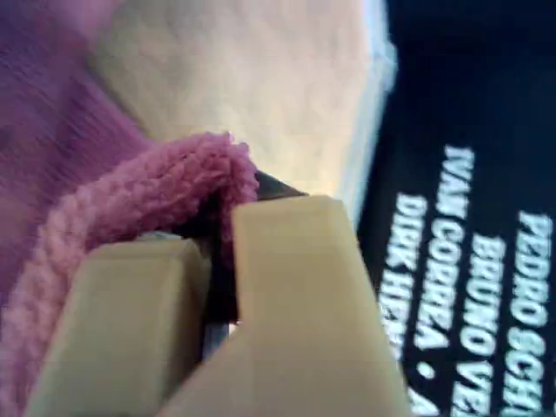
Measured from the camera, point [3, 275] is 13cm away.
